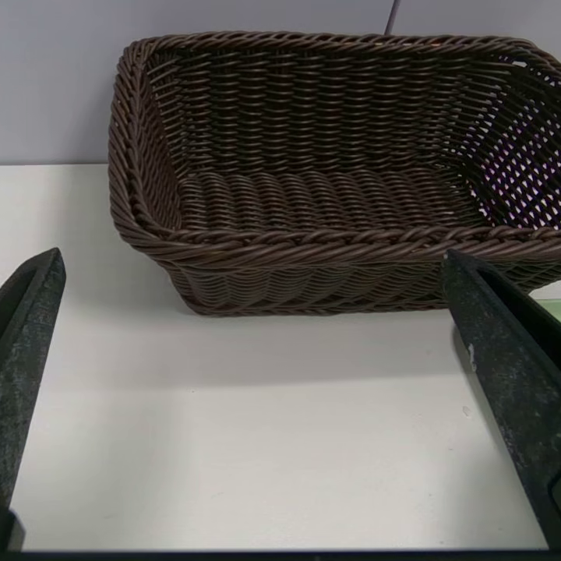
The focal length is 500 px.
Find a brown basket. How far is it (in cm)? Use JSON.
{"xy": [323, 157], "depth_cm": 39.3}
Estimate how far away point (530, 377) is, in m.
0.084
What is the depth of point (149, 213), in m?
0.237
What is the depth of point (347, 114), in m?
0.370
